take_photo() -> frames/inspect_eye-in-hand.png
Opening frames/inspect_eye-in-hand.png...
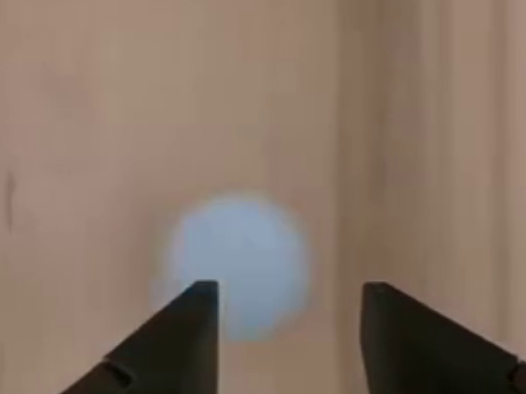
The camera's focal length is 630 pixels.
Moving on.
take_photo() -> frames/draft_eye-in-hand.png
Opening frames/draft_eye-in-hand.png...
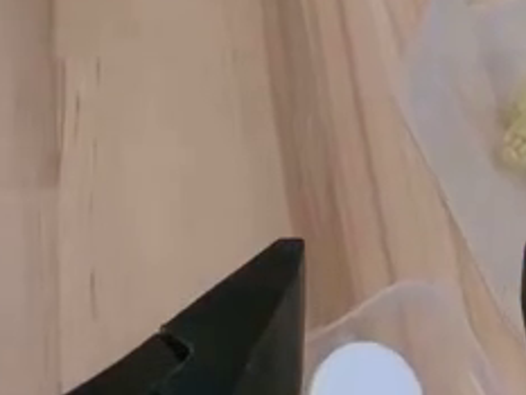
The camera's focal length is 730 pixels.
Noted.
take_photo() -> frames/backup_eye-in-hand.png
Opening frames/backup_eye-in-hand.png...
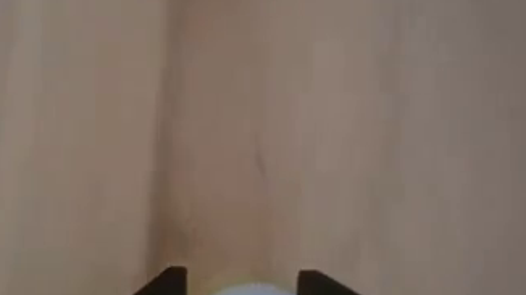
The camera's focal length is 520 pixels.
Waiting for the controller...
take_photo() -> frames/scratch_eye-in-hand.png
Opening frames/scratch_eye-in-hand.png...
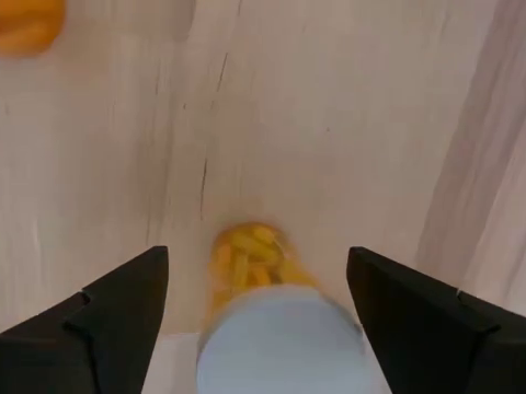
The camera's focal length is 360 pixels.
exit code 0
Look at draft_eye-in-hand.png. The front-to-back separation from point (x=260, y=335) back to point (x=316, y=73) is 345 mm.
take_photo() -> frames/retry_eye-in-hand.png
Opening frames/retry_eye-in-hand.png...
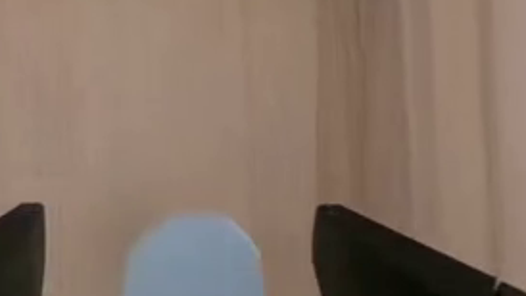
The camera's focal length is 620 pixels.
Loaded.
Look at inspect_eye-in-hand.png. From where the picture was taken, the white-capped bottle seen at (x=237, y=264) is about 177 mm away.
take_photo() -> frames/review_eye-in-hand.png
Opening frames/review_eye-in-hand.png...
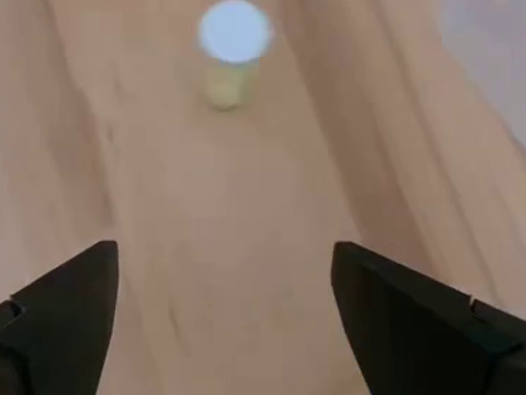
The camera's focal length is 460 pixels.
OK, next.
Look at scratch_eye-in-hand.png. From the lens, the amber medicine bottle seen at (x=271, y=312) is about 83 mm away.
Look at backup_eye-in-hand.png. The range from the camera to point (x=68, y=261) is 159 mm.
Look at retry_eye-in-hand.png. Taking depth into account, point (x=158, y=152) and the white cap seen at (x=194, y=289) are 68 mm apart.
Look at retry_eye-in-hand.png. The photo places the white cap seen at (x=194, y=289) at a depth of 114 mm.
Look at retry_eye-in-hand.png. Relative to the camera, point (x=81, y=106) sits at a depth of 171 mm.
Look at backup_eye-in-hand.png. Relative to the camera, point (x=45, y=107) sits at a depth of 170 mm.
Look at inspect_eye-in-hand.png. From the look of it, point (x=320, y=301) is 181 mm from the camera.
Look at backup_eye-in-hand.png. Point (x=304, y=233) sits 173 mm from the camera.
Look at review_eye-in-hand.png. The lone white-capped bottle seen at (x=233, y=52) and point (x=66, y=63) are 103 mm apart.
